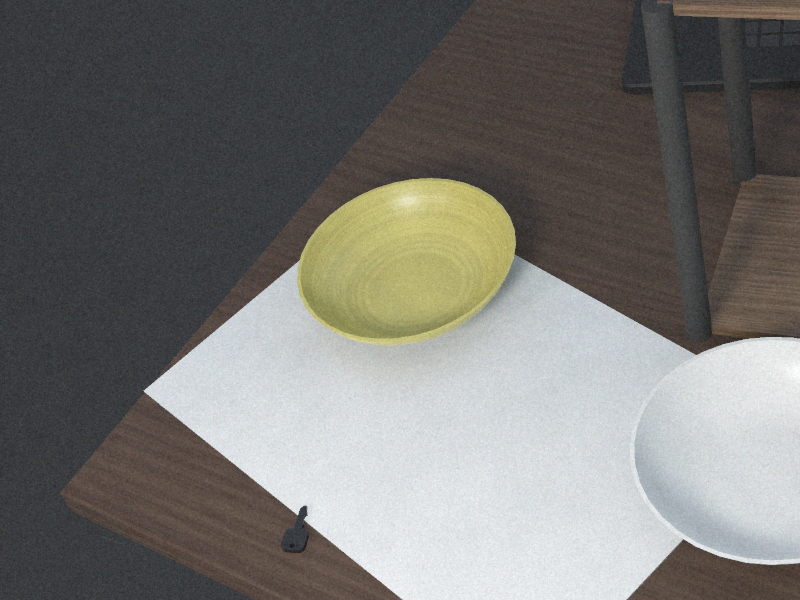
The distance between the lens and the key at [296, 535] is 105.8 centimeters.
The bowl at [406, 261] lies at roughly 122.1 centimeters from the camera.
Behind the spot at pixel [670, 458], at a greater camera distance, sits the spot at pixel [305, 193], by 148.2 centimeters.
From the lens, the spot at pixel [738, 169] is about 118.0 centimeters away.
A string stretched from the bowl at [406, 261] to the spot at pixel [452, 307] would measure 7.1 centimeters.
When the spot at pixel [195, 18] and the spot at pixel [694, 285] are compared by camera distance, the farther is the spot at pixel [195, 18].
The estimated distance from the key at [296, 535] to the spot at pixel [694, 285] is 33.7 centimeters.
